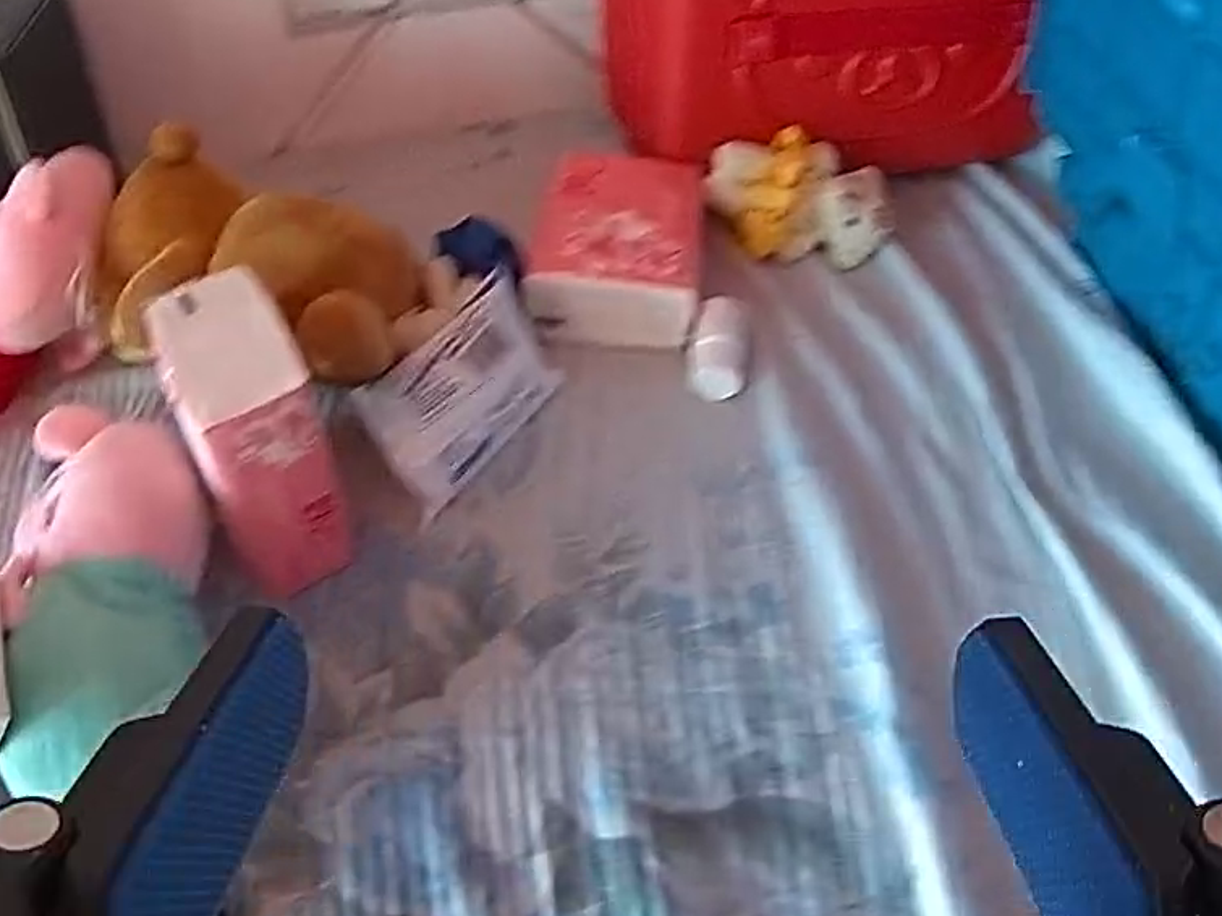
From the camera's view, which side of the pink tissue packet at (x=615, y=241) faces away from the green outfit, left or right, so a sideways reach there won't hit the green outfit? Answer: Right
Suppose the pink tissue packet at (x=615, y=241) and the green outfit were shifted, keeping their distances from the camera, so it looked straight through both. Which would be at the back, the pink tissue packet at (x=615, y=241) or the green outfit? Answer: The pink tissue packet
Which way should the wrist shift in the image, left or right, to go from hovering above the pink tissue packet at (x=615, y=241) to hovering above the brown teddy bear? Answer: Left
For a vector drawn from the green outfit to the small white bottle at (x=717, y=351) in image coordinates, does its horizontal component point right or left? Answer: Right
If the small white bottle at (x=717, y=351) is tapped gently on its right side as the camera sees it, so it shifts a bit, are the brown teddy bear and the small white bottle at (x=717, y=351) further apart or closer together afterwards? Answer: Closer together
